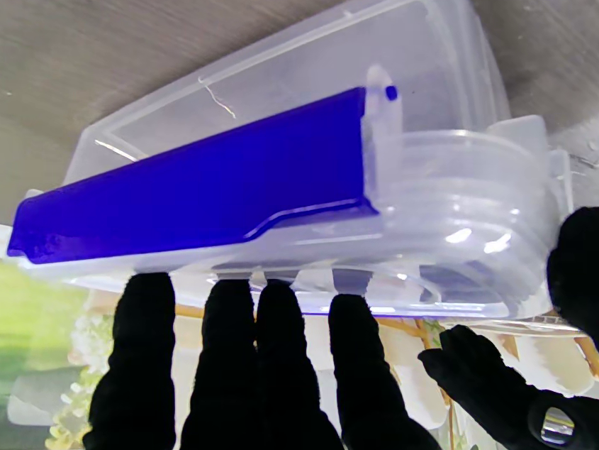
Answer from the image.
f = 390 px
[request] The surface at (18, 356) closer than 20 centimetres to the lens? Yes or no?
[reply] no
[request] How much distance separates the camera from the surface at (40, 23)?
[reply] about 11.9 centimetres
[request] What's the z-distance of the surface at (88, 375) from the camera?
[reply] about 38.6 centimetres
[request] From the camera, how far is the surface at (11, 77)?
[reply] about 14.4 centimetres
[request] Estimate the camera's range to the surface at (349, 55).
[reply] about 10.3 centimetres
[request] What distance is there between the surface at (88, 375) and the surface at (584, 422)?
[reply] about 40.9 centimetres
